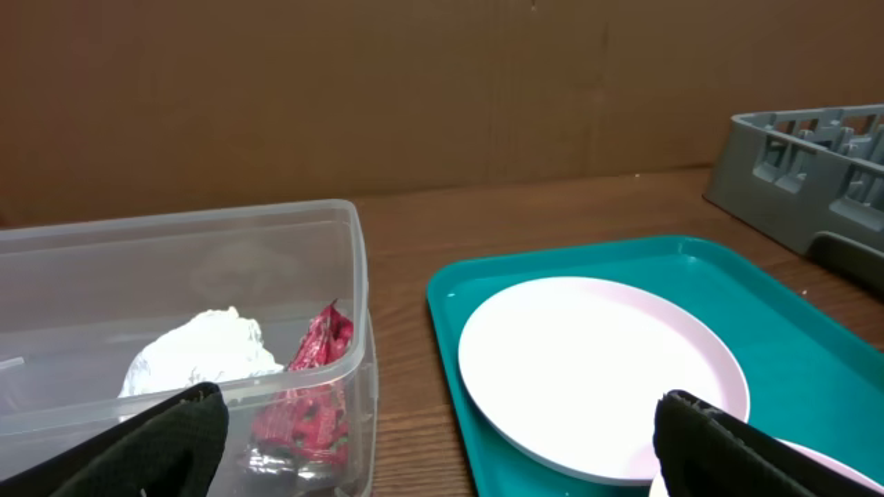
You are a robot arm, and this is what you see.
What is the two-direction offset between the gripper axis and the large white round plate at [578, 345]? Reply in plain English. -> Go 0.103 m to the right and 0.143 m down.
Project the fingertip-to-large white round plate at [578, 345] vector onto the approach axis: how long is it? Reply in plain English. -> 0.203 m from the fingertips.
